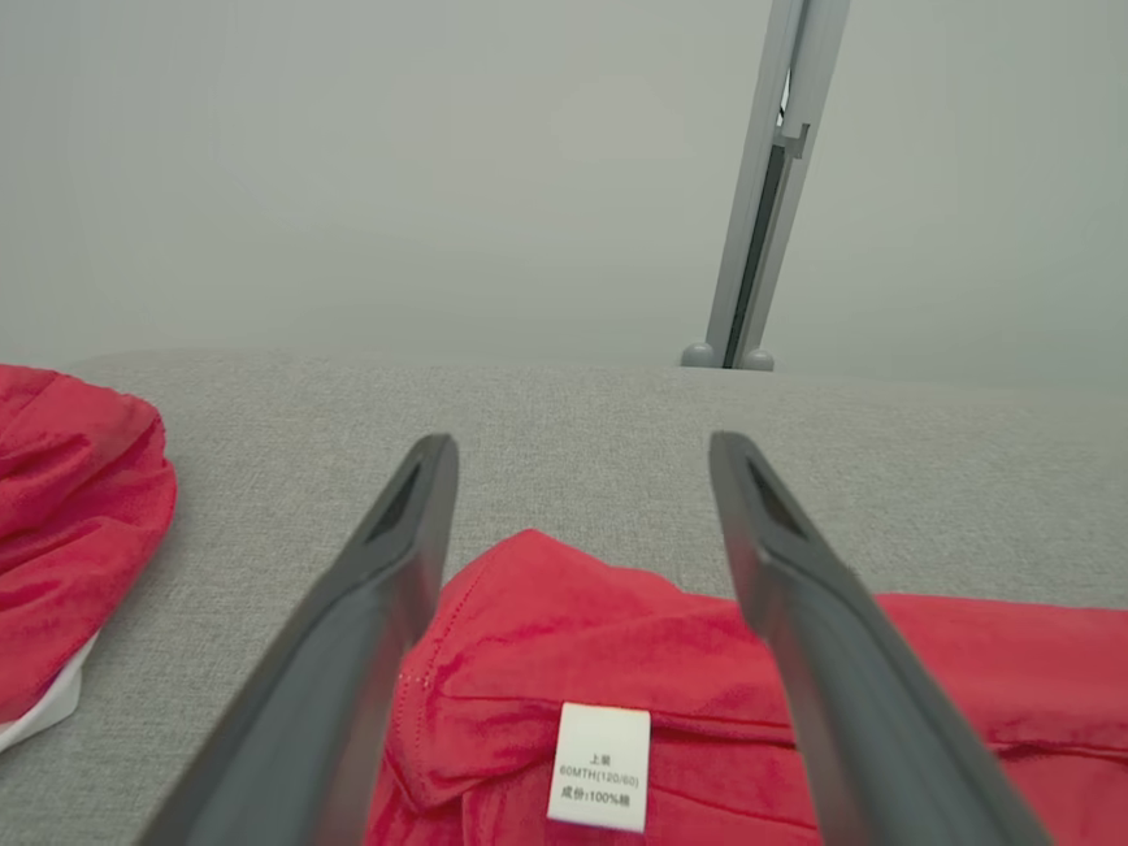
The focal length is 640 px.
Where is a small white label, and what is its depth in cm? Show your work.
Location: (602, 759)
Edge pixels: (555, 760), (646, 772)
Size in pixels = sqrt((646 - 555)^2 + (772 - 760)^2) = 92 px
Real size: about 2.5 cm
Depth = focal length * real size / size in pixels = 640 * 2.5 / 92 = 17.4 cm
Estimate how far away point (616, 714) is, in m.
0.184
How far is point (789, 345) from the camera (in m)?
0.797
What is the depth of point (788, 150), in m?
0.680
